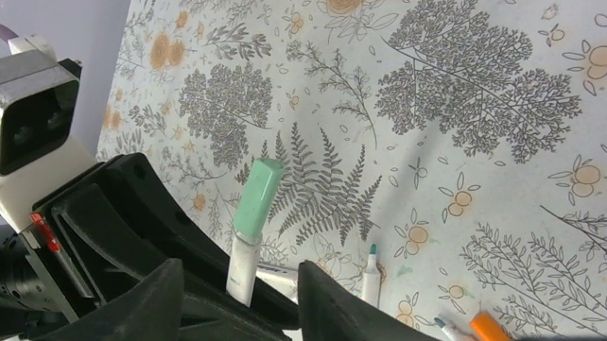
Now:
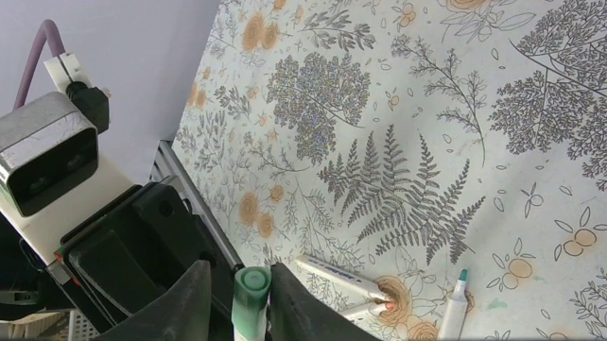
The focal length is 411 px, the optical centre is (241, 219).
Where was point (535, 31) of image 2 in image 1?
[400, 28]
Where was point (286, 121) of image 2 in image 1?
[201, 131]
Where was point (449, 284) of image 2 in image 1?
[363, 260]
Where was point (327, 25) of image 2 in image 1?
[228, 38]
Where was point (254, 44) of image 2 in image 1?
[162, 62]
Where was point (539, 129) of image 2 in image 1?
[415, 111]
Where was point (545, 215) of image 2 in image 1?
[430, 184]
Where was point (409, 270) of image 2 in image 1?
[328, 254]
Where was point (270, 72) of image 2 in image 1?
[180, 87]
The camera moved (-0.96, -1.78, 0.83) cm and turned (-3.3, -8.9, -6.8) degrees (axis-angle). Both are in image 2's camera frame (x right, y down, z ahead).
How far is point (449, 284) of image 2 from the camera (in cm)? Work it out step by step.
Match in image 1: (363, 260)
Lens distortion: small
Corrected for the turn = (363, 260) rotated by (3.3, 8.9, 6.8) degrees = (431, 257)
Parallax in y = 257 - 284 = -27 px
Pixels from centre = 257 - 219 = 38 px
Depth = (focal length * move down - pixels from centre * move ahead) / parallax = (411 * (-1.78) - 38 * 0.83) / (-27) = (-731.58 - 31.54) / (-27) = -763.12 / (-27) = 28.3 cm
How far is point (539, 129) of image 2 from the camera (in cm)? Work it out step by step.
Match in image 1: (415, 111)
Lens distortion: small
Corrected for the turn = (415, 111) rotated by (3.3, 8.9, 6.8) degrees = (515, 102)
Parallax in y = 102 - 129 = -27 px
Pixels from centre = 102 - 219 = -117 px
Depth = (focal length * move down - pixels from centre * move ahead) / parallax = (411 * (-1.78) - (-117) * 0.83) / (-27) = (-731.58 - (-97.11)) / (-27) = -634.47 / (-27) = 23.5 cm
